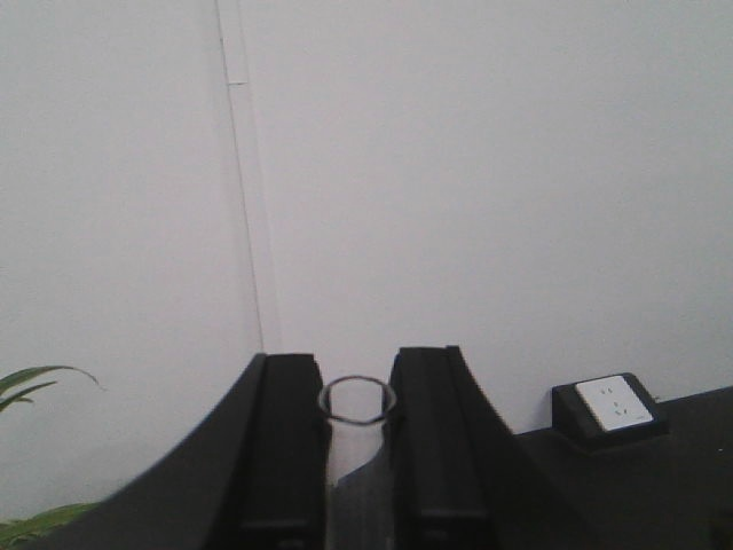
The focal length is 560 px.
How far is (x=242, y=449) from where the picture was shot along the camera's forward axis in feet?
0.28

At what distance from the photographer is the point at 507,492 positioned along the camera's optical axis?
0.08m

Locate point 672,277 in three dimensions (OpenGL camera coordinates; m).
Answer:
(0.537, -0.043, -0.959)

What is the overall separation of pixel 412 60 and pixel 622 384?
61.3cm

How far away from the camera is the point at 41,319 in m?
0.71

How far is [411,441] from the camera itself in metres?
0.09

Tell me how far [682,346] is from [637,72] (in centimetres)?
47.1

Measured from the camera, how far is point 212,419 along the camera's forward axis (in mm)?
93

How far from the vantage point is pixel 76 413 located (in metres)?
0.74

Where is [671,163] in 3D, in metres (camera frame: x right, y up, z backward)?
(0.516, 0.144, -0.925)

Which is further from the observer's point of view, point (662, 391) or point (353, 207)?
point (662, 391)

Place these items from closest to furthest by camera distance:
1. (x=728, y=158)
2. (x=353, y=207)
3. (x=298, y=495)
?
(x=298, y=495) → (x=353, y=207) → (x=728, y=158)

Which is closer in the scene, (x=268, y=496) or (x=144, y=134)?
(x=268, y=496)

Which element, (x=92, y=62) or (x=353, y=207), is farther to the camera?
(x=353, y=207)

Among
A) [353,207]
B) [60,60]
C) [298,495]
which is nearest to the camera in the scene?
[298,495]

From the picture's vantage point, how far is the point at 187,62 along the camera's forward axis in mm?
710

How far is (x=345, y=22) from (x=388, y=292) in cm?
37.8

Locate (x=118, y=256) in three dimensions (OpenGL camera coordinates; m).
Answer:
(-0.298, -0.005, -0.721)

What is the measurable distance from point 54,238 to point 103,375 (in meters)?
0.18

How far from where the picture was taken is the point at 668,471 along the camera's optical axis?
793mm

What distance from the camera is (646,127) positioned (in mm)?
904

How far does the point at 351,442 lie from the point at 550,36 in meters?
0.87

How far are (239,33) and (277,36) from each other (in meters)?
0.05
